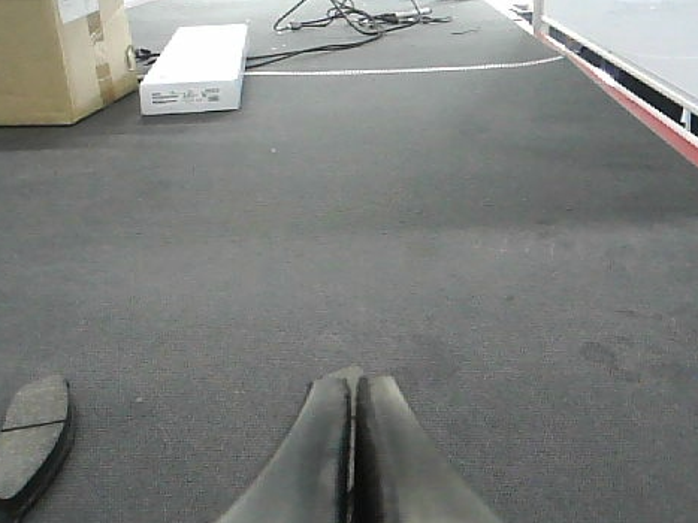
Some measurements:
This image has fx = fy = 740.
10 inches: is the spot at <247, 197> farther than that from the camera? yes
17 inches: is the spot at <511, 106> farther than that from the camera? yes
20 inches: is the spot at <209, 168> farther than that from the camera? yes
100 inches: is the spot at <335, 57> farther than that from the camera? no
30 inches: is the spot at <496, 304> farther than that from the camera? no
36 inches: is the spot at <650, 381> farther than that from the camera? no
